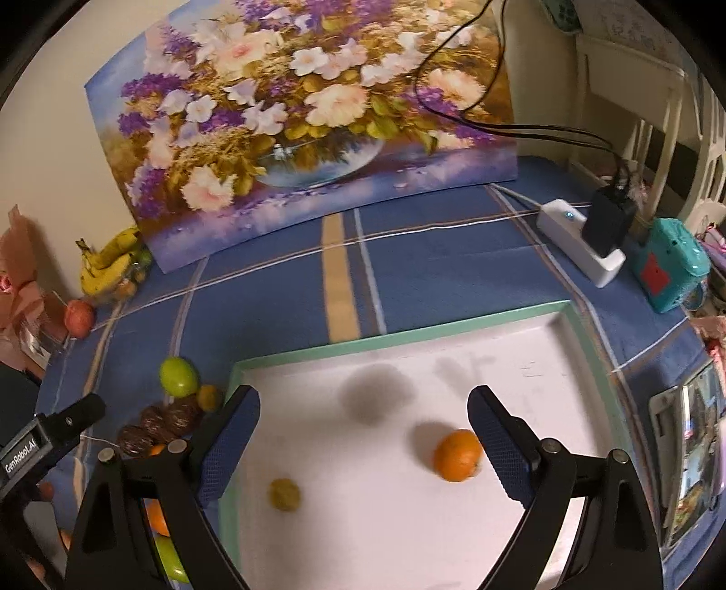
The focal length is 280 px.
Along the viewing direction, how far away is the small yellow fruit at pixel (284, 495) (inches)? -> 6.0 inches or so.
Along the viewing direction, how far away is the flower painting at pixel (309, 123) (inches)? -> 10.7 inches or so.
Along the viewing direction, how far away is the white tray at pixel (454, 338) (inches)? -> 8.1 inches or so.
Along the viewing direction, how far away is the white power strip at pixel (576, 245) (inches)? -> 8.8 inches or so.
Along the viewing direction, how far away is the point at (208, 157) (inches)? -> 11.0 inches or so.
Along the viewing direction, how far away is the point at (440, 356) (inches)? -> 8.3 inches or so.
